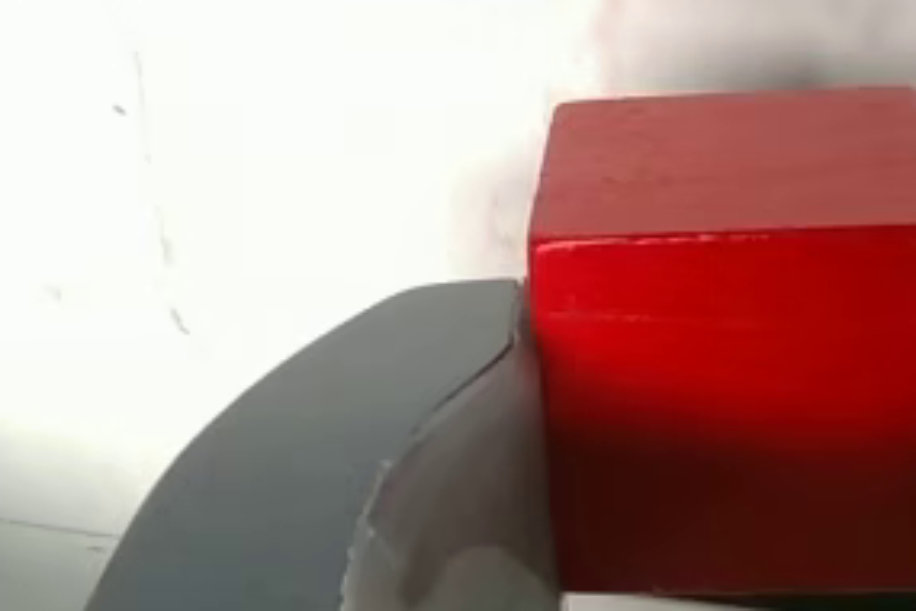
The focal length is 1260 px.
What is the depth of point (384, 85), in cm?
21.9
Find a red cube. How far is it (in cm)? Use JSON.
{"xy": [760, 268], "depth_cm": 10.7}
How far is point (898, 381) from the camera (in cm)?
11.0
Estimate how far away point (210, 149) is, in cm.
23.0
